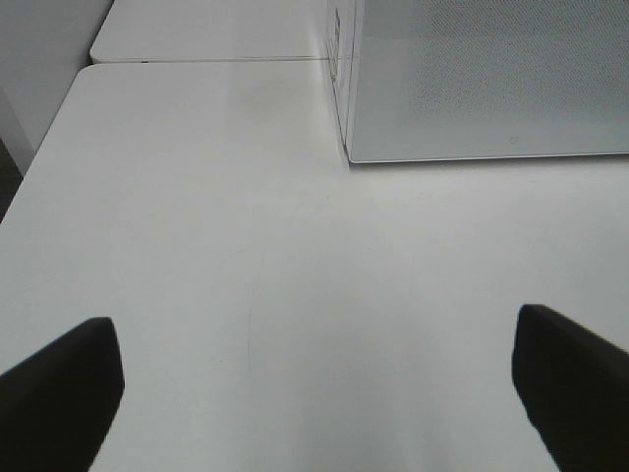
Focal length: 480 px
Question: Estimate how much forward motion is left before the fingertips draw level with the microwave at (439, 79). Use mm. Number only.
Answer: 380

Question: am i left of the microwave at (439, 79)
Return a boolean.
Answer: true

